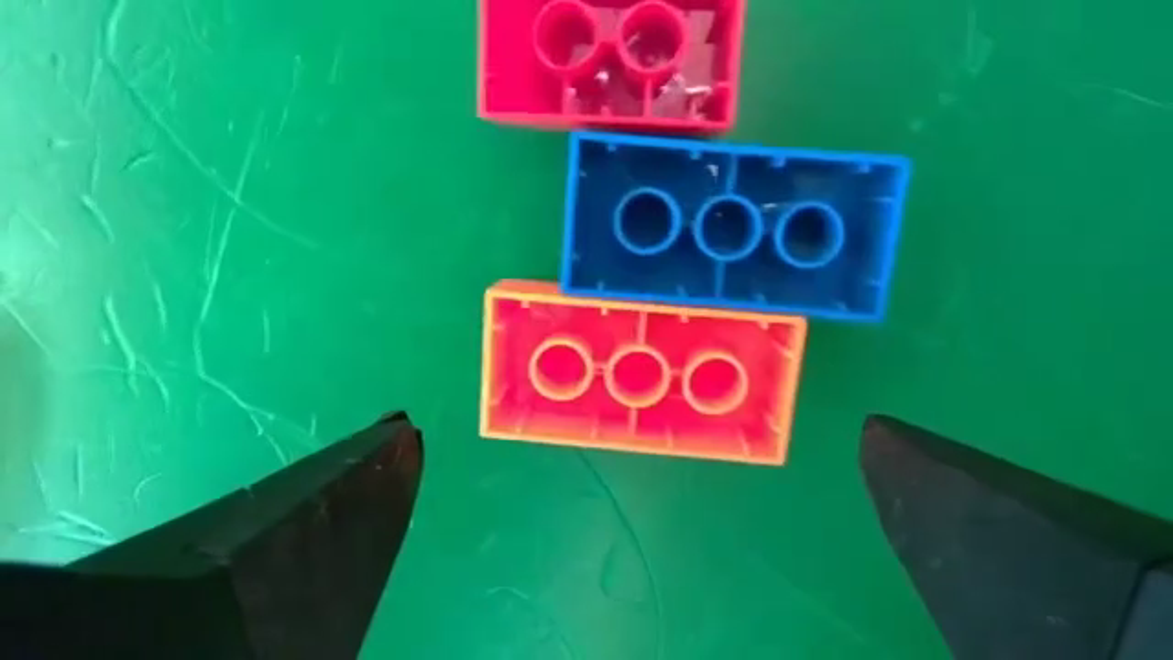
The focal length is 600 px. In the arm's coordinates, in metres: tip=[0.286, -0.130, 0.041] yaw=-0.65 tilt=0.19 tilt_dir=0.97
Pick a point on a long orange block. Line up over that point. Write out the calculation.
Long orange block: at (613, 374)
Where the gripper would land: (638, 400)
Offset right in the image ≈ -0.006 m
Offset up in the image ≈ 0.006 m
Image right, in the arm's axes = (cos(yaw), sin(yaw)) = (cos(-0.65), sin(-0.65)) = (0.796, -0.605)
Image up, in the arm's axes = (-sin(yaw), cos(yaw)) = (0.605, 0.796)
Move = offset right × image right + offset up × image up = -0.006 × (0.796, -0.605) + 0.006 × (0.605, 0.796) = (-0.001, 0.008) m
New position = tip + move = (0.286, -0.130) + (-0.001, 0.008) = (0.285, -0.122) m
Distance to move = √((-0.001)² + 0.008²) = 0.008 m
Lined up already (within 0.02 m)? 0.008 < 0.02, so yes
